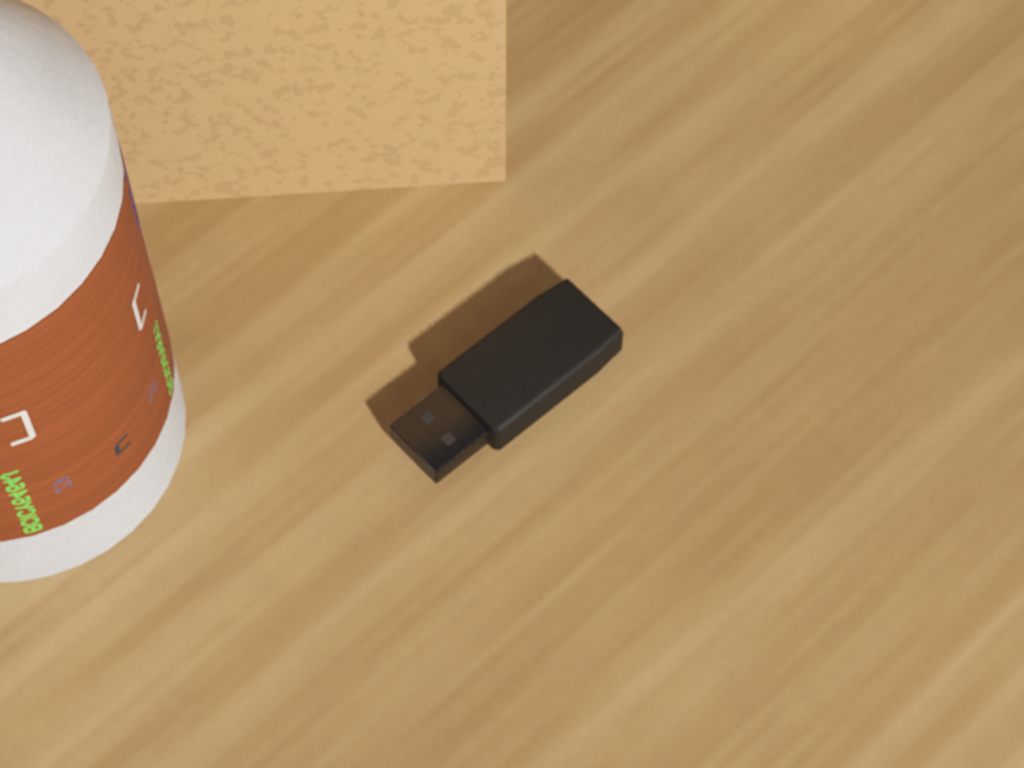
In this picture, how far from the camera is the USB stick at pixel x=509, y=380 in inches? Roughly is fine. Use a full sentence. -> Relative to the camera, the USB stick at pixel x=509, y=380 sits at a depth of 14 inches.
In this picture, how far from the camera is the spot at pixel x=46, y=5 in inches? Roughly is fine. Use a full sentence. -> Relative to the camera, the spot at pixel x=46, y=5 sits at a depth of 13 inches.
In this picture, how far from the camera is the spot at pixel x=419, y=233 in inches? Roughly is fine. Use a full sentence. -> Relative to the camera, the spot at pixel x=419, y=233 sits at a depth of 15 inches.
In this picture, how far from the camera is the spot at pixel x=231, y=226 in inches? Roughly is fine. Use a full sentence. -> Relative to the camera, the spot at pixel x=231, y=226 sits at a depth of 15 inches.
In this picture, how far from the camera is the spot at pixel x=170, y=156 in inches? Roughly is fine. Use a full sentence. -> Relative to the camera, the spot at pixel x=170, y=156 sits at a depth of 15 inches.
